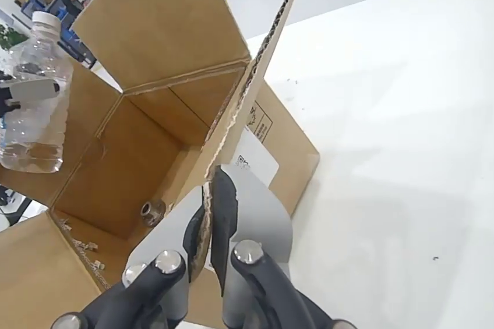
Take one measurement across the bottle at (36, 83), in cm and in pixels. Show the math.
Actual span ≈ 18.3 cm
Opposite edges: (27, 171), (45, 12)
Span in pixels = √((45 - 27)² + (171 - 12)²) = 160 px
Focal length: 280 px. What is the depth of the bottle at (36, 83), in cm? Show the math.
Depth = focal length · actual span / span in pixels = 280 · 18.3 / 160 = 32.0 cm
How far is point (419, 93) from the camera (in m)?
0.297
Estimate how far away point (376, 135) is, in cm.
31.0
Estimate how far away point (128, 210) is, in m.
0.478
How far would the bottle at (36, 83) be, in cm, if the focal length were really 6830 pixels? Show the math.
Depth = focal length · actual span / span in pixels = 6830 · 18.3 / 160 = 781.2 cm
